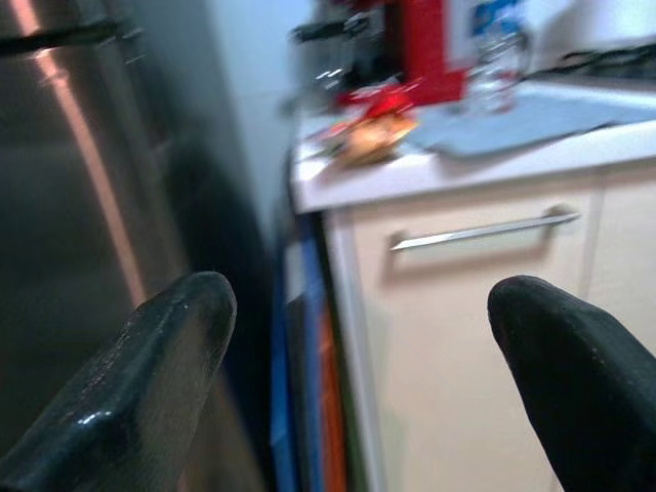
Pixel (159, 315) lies at roughly 75 mm from the camera.
The depth of pixel (160, 358) is 66 mm.
The image puts pixel (637, 292) at a depth of 541 mm.
The depth of pixel (583, 53) is 796 mm.
From the lens, pixel (554, 263) is about 508 mm away.
Looking at pixel (351, 65) and pixel (371, 146), the one further back is pixel (351, 65).
